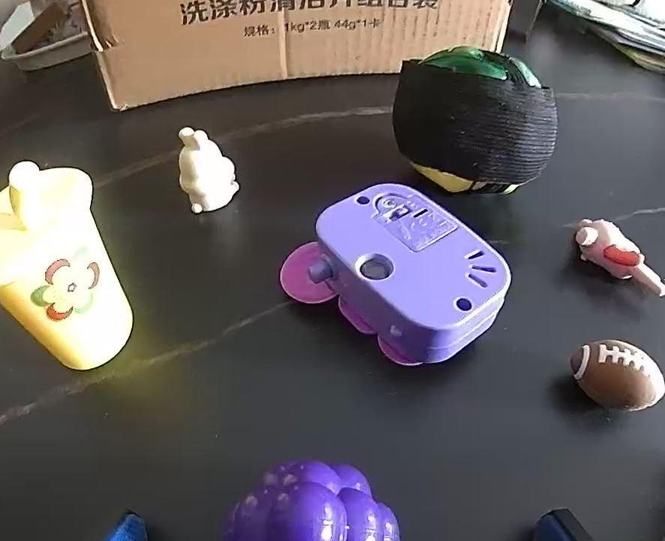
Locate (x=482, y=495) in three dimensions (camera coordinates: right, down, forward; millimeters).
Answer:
(40, 58, 107)

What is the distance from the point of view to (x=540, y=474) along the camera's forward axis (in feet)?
0.361

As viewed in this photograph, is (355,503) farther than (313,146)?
No

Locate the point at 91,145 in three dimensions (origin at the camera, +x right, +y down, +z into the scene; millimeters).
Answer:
(-131, -76, 228)

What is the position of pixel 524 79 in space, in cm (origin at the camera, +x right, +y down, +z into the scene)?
(6.6, -7.1, 14.5)

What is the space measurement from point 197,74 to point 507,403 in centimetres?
23.0

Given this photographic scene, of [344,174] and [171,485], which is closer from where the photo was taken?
[171,485]

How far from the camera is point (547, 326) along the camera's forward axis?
0.470 feet

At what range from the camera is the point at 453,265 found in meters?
0.124

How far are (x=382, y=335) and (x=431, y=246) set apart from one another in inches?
1.13

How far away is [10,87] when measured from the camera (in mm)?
333

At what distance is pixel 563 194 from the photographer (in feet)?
0.629

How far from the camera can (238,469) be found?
11.3cm

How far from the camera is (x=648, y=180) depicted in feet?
0.683

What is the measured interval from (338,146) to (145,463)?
6.13 inches

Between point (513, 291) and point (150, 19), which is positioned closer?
point (513, 291)

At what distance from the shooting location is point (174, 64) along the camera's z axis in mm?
234

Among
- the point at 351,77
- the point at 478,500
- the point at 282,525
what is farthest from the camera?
the point at 351,77

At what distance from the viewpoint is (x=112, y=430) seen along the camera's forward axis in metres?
0.121

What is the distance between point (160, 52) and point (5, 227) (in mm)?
166

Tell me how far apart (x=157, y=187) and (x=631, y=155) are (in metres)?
0.251

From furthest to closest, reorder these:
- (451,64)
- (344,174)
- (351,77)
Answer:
(351,77) > (344,174) > (451,64)

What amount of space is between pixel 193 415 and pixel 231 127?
0.154m
